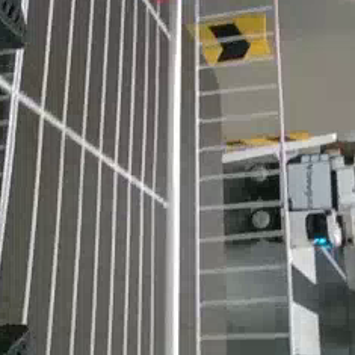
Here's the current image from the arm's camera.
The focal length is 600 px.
How much is the distance from the surface at (x=315, y=195) to the surface at (x=127, y=165)? Answer: Approximately 411.4 centimetres.
Can you tell how far the surface at (x=315, y=195) is from the camera? Answer: Approximately 442.4 centimetres.
When you look at this photo, can you tell me which of the two, the surface at (x=112, y=348) or the surface at (x=320, y=105), is positioned farther away from the camera that took it? Answer: The surface at (x=320, y=105).
How far from the camera would you say the surface at (x=127, y=165) is? Answer: Approximately 45.6 centimetres.
Of the two, the surface at (x=299, y=127) and the surface at (x=124, y=295), which one is farther back? Answer: The surface at (x=299, y=127).
Estimate the camera's range to the surface at (x=44, y=132). Answer: Approximately 35.2 centimetres.
